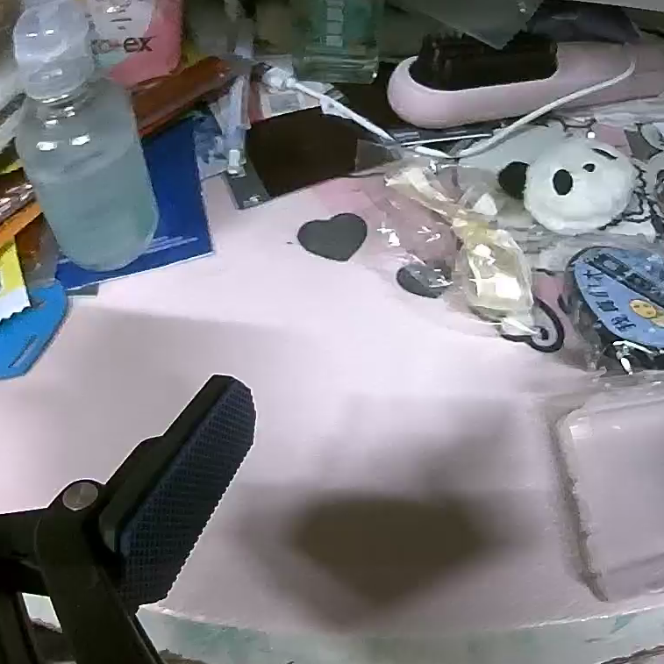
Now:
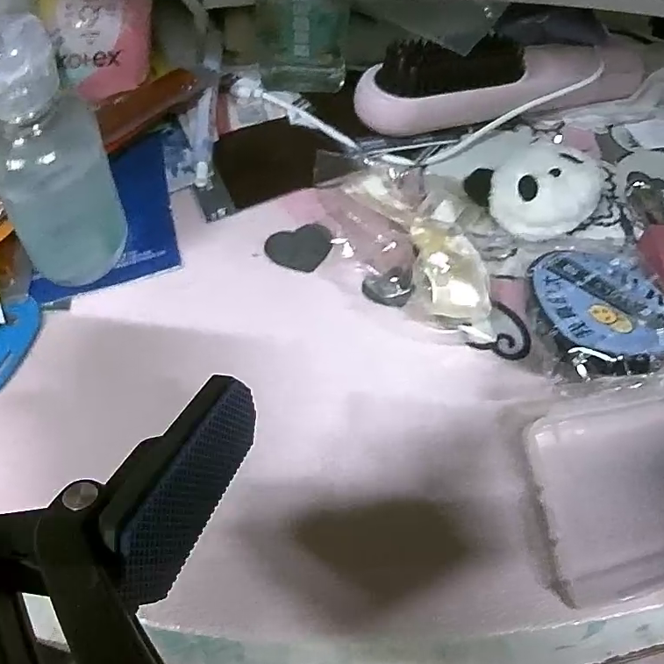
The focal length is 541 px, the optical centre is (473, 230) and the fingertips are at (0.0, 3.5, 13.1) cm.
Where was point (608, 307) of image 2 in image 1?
[648, 302]
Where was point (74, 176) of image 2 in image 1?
[107, 160]
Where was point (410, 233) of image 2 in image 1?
[453, 224]
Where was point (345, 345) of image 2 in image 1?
[379, 335]
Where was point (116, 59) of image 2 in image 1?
[147, 45]
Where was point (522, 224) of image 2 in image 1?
[557, 218]
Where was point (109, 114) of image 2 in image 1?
[142, 99]
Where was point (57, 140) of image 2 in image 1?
[91, 123]
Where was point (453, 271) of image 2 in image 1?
[497, 264]
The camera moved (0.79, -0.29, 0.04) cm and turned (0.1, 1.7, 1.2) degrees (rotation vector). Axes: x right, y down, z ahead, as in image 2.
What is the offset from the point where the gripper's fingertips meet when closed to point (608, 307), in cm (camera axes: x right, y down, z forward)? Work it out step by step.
Match in image 1: (648, 302)
Lens distortion: too large to triangulate
Estimated depth ≈ 19.8 cm
Right of the camera ≈ 5.1 cm
Down from the camera ≈ 2.9 cm
From the fingertips = (right, down, depth) − fingertips = (5.1, 2.9, 19.8) − (0.0, 3.5, 13.1) = (5.1, -0.6, 6.7) cm
Between the fingers? no
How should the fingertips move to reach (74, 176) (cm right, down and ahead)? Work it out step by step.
Match in image 1: (107, 160)
Lens distortion: too large to triangulate
Estimated depth ≈ 15.0 cm
Right of the camera ≈ -13.9 cm
Down from the camera ≈ -1.9 cm
From the fingertips = (right, down, depth) − fingertips = (-13.9, -1.9, 15.0) − (0.0, 3.5, 13.1) = (-13.9, -5.4, 1.9) cm
Between the fingers? no
